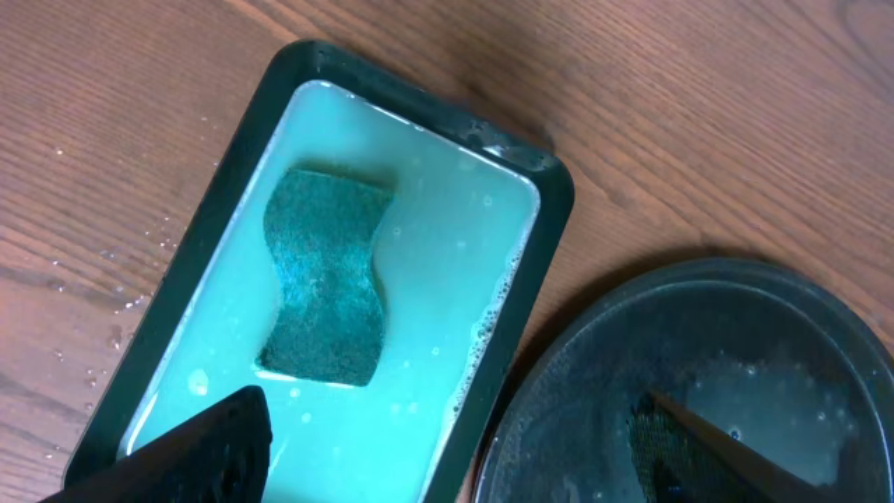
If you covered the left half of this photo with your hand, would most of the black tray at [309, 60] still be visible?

no

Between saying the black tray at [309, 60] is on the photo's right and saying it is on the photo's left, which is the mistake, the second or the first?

the first

